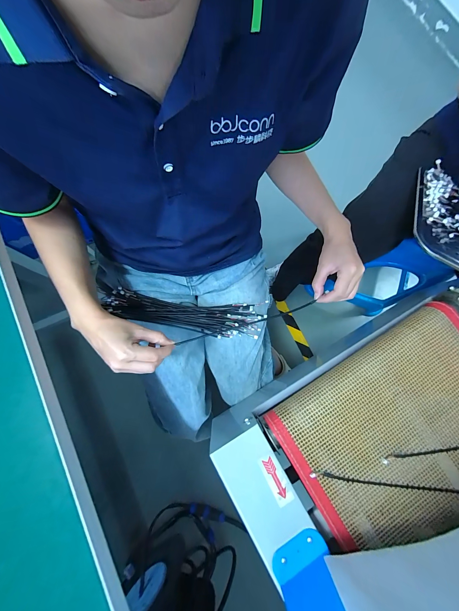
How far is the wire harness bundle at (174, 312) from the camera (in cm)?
46.2
